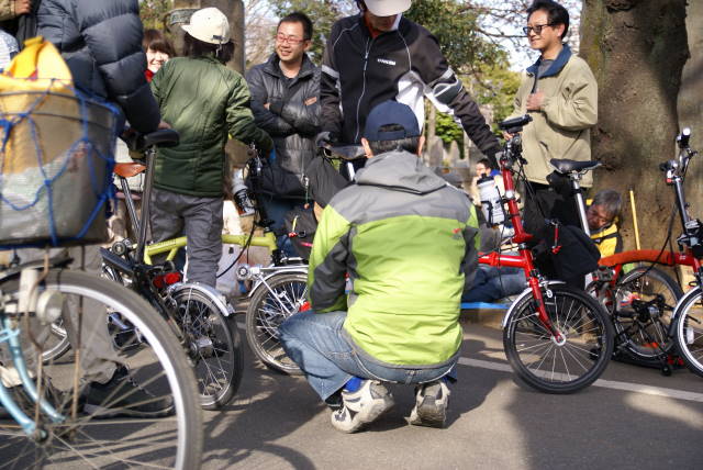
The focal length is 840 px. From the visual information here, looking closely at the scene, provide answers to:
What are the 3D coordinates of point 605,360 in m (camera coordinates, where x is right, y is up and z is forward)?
(1.48, -0.73, 4.88)

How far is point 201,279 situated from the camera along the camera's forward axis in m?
5.33

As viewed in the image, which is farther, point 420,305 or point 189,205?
point 189,205

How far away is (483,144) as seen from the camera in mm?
5465

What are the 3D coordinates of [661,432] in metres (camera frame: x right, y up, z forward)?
(1.56, -0.99, 4.19)

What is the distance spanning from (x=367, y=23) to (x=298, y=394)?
8.07ft

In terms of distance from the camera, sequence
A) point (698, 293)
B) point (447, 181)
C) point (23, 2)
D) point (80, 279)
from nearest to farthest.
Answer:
point (80, 279), point (23, 2), point (447, 181), point (698, 293)

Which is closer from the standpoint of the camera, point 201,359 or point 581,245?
point 201,359

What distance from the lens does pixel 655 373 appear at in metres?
5.50

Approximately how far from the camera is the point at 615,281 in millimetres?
5805

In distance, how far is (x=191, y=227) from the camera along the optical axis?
5.38 metres

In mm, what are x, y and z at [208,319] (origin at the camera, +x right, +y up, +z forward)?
(-757, -444, 4414)

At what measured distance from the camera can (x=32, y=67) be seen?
2482mm

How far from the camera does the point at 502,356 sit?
582cm

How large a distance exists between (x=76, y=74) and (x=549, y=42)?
4053mm

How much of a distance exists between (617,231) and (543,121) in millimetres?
1231

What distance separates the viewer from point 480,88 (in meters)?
25.5

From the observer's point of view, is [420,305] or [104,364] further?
[420,305]

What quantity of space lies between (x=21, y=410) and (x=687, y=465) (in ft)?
9.18

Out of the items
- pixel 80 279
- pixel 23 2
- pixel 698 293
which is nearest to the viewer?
pixel 80 279

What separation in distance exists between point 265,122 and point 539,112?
2088 millimetres

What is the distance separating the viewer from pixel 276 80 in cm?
648

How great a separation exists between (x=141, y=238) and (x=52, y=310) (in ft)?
5.12
